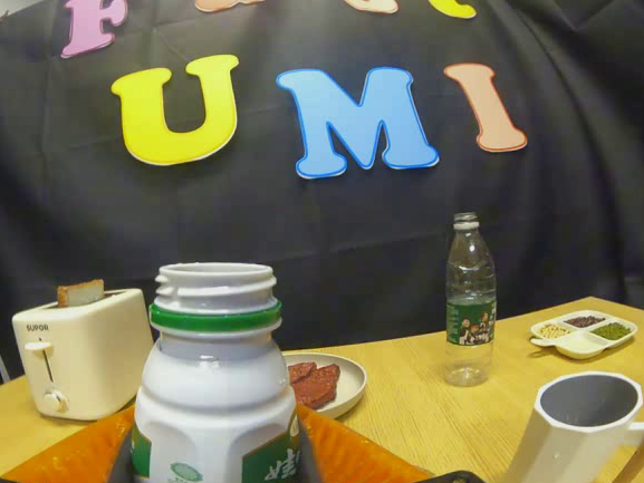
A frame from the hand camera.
Check whether the distance from the camera to the white juice bottle at pixel 214,406 is below 210 mm.
Yes.
Are the camera and the cream toaster at pixel 79,357 more than 200 mm apart?
Yes.
please estimate depth for the spot at 48,374
Measure in mm. No need to be exact. Just the number.
303
Of the two, the spot at 335,45 and the wooden table at pixel 448,423, which is closest to the camera?
wooden table at pixel 448,423
The spot at 357,224 further away than the spot at 481,245?
Yes.
Need to know the nearer one: the spot at 387,221 or the spot at 295,481.
spot at 295,481
Could you estimate how far the spot at 127,450 is from the camera (mm)? No need to be exact. Just the number.
89
